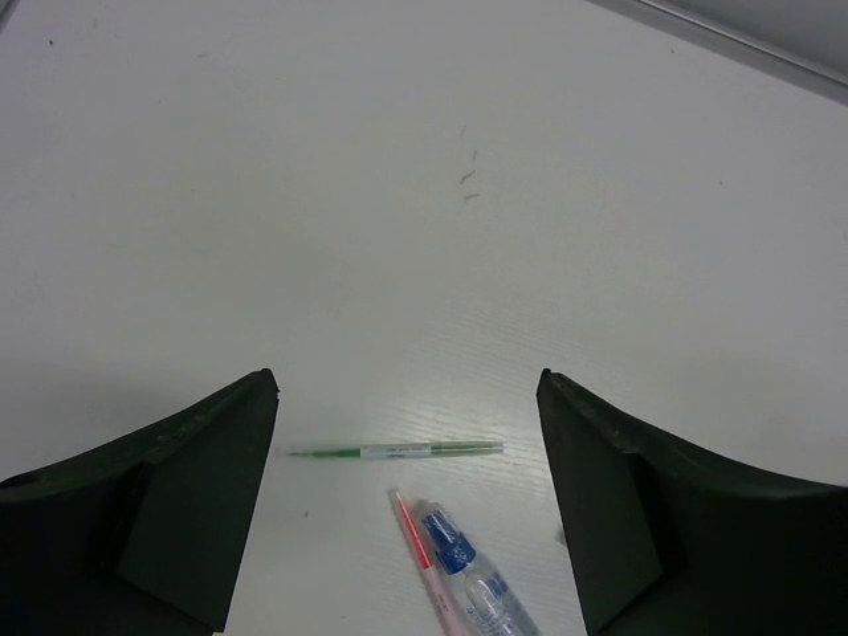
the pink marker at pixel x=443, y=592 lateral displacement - Right by 0.6 inches
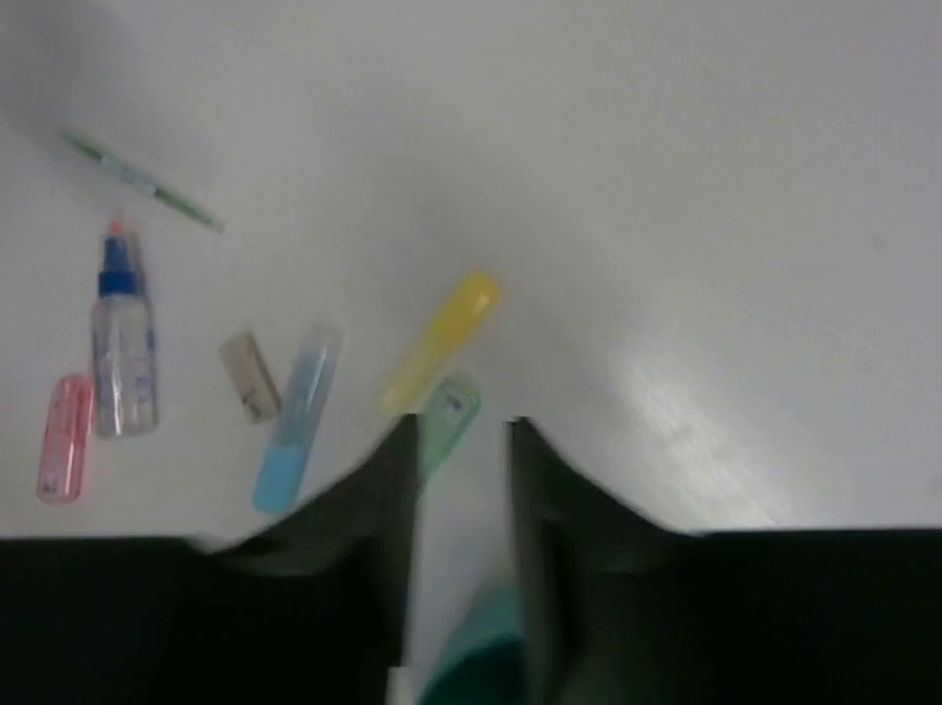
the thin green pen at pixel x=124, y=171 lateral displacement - Left by 9.1 inches
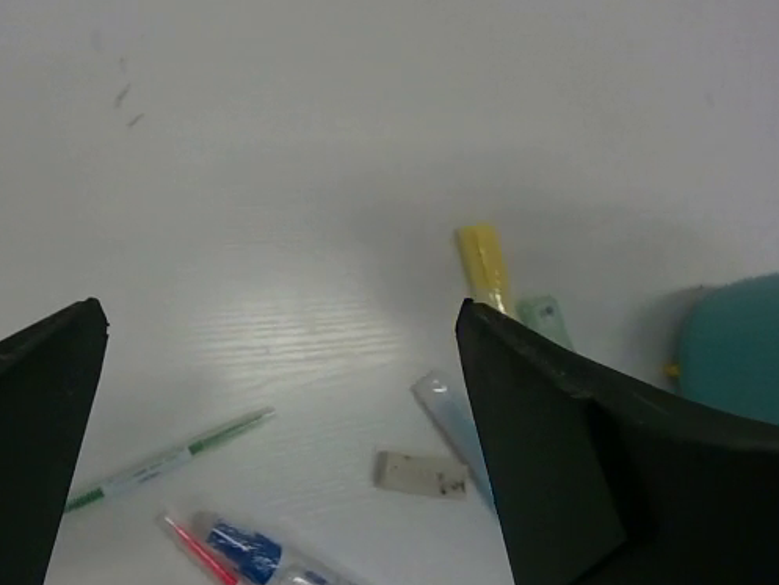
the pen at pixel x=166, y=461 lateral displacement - Left by 2.7 inches
